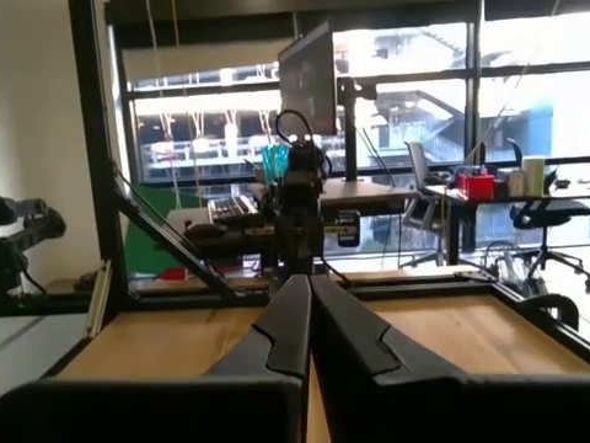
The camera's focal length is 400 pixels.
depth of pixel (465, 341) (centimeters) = 60.6
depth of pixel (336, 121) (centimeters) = 117.3
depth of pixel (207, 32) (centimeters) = 332.3
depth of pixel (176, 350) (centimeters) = 61.0
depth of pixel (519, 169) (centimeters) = 227.7
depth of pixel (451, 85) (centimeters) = 347.8
